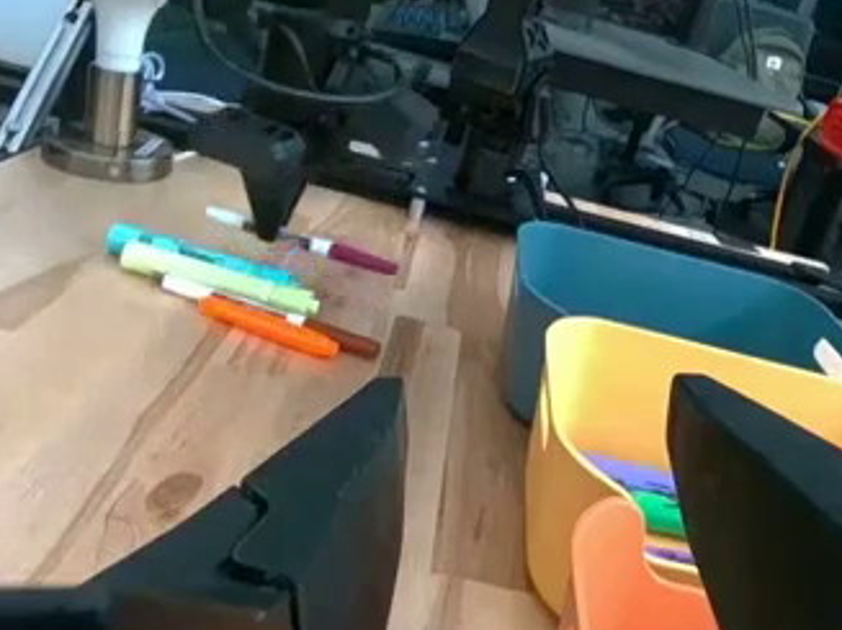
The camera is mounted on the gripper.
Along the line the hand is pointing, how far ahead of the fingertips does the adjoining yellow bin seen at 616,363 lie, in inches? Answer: 10.8in from the fingertips.
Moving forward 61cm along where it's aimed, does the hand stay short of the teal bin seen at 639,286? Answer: no
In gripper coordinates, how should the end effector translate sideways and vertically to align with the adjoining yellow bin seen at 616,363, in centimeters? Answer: Shift 6.7cm right and 13.4cm down.
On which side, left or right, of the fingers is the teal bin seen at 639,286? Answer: Right for the teal bin seen at 639,286.
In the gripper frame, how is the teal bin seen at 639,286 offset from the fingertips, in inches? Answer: You'd move 3.9in right, 5.3in down and 15.0in forward.
